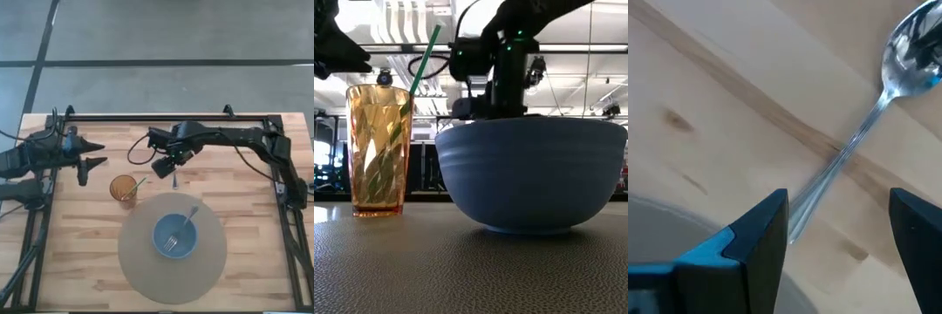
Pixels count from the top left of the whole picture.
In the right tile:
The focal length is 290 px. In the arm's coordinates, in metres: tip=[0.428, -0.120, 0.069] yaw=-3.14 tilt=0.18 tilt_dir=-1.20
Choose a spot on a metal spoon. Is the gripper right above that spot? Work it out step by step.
Metal spoon: pixel (890, 83)
Spot straight below the gripper: (843, 162)
Offset right in the picture ≈ 0.027 m
Offset up in the picture ≈ 0.050 m
Picture right, in the arm's axes = (cos(yaw), sin(yaw)) = (cos(-3.14), sin(-3.14)) = (-1.000, -0.002)
Picture up, in the arm's axes = (-sin(yaw), cos(yaw)) = (0.002, -1.000)
Move = offset right · picture right + offset up · picture up = 0.027 · (-1.000, -0.002) + 0.050 · (0.002, -1.000) = (-0.027, -0.050) m
New position = tip + move = (0.428, -0.120) + (-0.027, -0.050) = (0.401, -0.170) m
Distance to move = √((-0.027)² + (-0.050)²) = 0.057 m
Lined up (within 0.02 m)? 0.057 ≥ 0.02, so no
